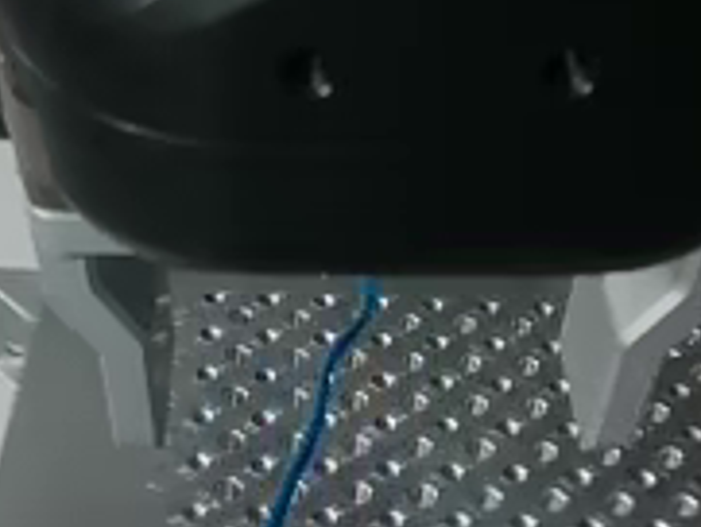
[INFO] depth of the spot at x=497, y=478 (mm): 367
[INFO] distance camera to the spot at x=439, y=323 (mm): 424
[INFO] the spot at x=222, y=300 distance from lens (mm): 425
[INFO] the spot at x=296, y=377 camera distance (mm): 396
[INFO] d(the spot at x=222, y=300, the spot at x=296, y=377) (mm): 48
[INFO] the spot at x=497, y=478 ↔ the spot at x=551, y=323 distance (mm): 80
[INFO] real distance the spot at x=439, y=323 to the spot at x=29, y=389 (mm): 146
